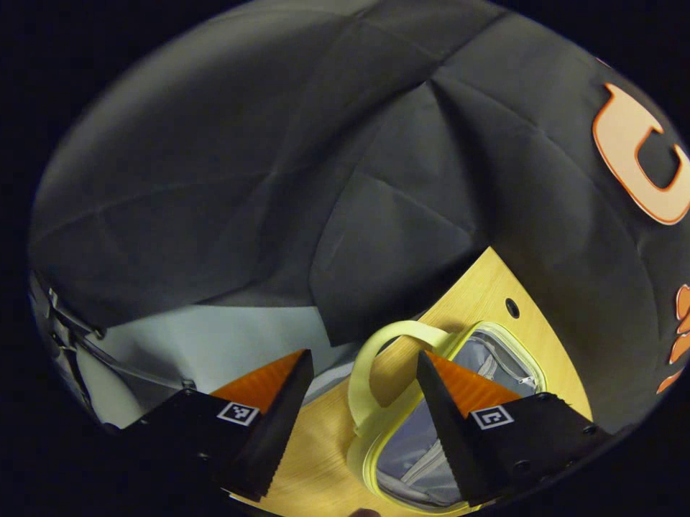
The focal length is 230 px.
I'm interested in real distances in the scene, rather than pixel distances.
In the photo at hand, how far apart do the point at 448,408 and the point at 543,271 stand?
541mm

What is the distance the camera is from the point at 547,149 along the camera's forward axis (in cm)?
26.4

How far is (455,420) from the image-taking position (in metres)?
0.063

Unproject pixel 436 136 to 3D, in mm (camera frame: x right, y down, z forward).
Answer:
(192, -307, 410)

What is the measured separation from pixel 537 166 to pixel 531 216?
13.0 cm

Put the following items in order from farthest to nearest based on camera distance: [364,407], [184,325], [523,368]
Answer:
[184,325] > [523,368] > [364,407]

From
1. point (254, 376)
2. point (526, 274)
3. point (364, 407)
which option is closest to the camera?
point (254, 376)

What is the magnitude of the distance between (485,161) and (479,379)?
49.0cm

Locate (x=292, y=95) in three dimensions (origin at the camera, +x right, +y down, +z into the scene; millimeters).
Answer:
(-95, -304, 280)

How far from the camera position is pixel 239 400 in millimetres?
77

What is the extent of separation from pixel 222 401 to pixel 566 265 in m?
0.616

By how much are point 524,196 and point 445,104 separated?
27.8 centimetres

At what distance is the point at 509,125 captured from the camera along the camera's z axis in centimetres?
29.6

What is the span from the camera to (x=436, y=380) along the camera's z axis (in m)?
0.099

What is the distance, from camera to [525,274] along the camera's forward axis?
17.52 inches

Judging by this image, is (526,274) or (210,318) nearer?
(526,274)

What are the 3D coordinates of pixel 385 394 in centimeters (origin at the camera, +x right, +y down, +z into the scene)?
(3.4, 14.3, 17.6)

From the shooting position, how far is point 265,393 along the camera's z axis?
0.287 feet

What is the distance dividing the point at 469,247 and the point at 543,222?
21.4 cm

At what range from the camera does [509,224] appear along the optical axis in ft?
1.410

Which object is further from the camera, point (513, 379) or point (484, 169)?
point (484, 169)

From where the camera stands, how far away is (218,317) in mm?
973

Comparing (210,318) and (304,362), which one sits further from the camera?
(210,318)
